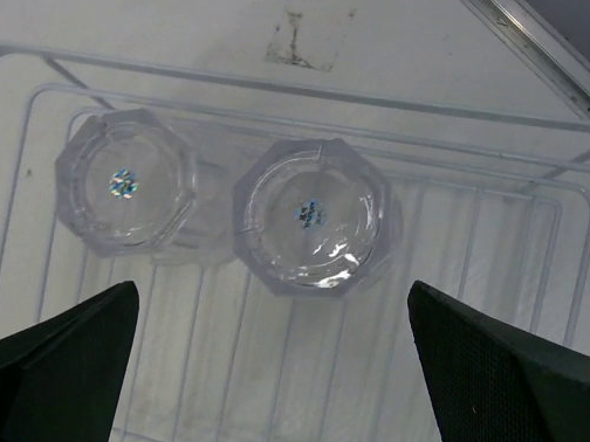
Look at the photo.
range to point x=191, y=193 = 7.6 in.
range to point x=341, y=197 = 7.2 in.
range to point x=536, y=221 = 10.8 in.
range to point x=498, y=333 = 3.9 in.
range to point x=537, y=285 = 10.8 in.
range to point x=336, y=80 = 11.5 in.
